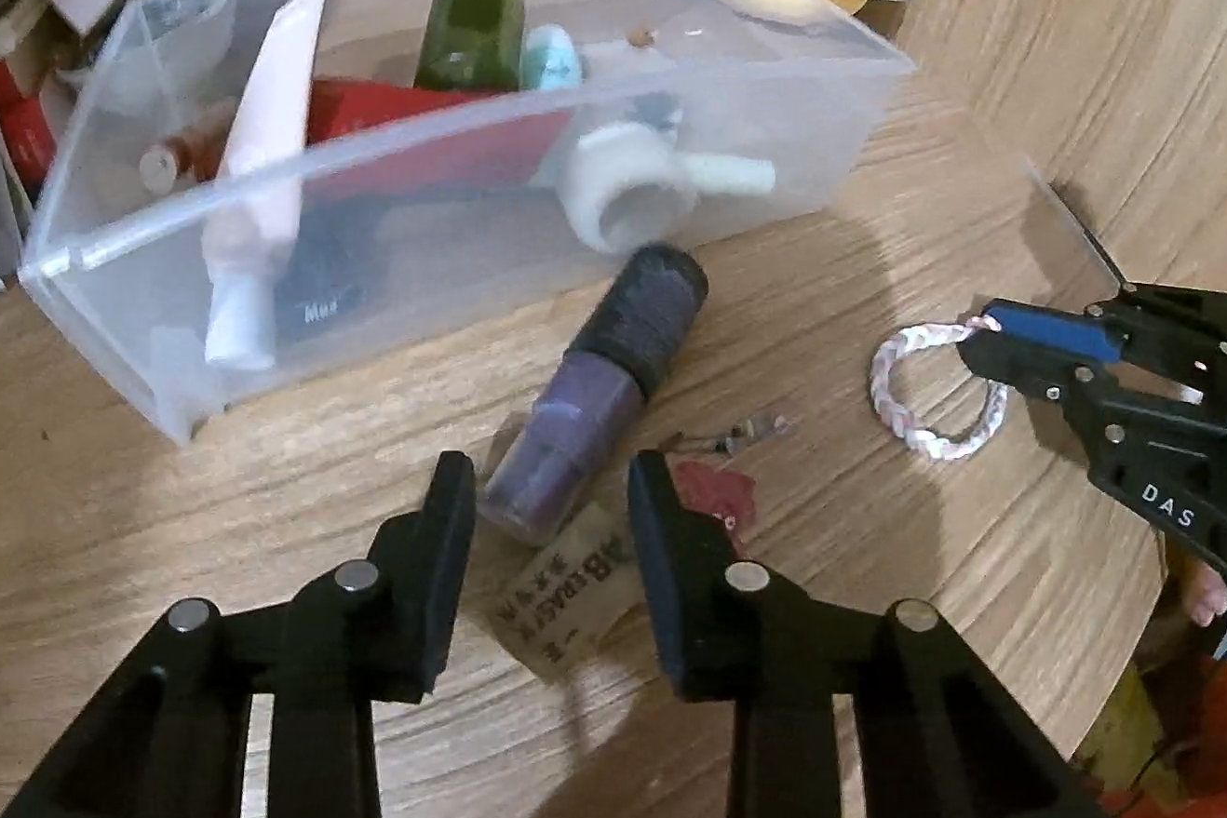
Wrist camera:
Query: Which way should the camera pan to bring the white tube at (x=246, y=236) to the middle of the frame: left or right?
A: right
B: left
Result: B: left
Query: Does nudging the small tag at (x=582, y=582) on its right side, as the camera sees it, move it closer or farther, relative to the white tube?
A: farther
B: closer
Result: B: closer
Query: Were the photo printed and hung upside down on a wall, which of the small tag at (x=582, y=582) or the white tube would be seen nearer the floor?
A: the small tag
B: the white tube
Result: B: the white tube
